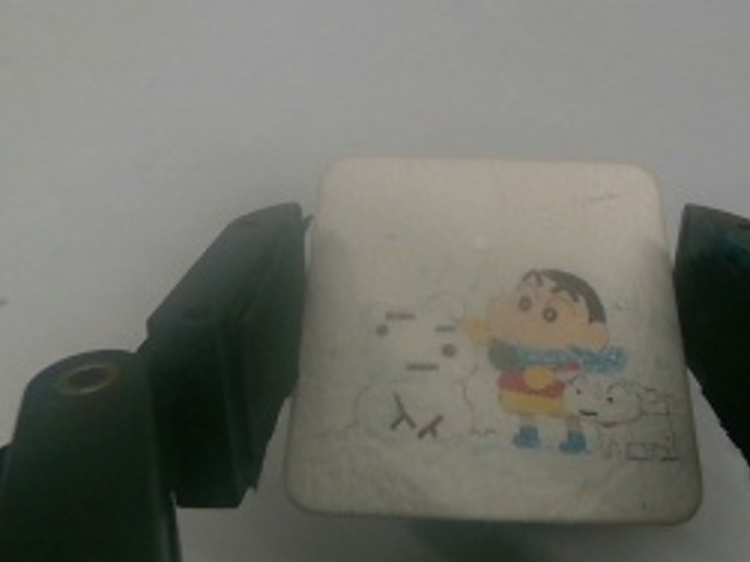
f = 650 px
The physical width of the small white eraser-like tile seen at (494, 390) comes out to five centimetres.
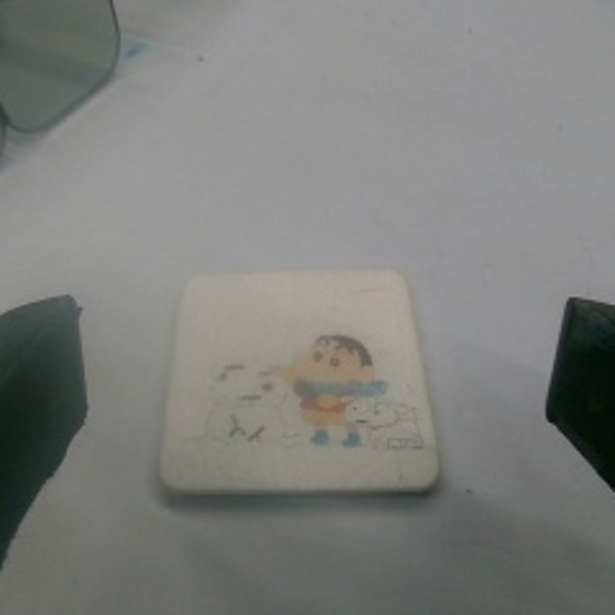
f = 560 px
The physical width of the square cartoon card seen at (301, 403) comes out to six centimetres.
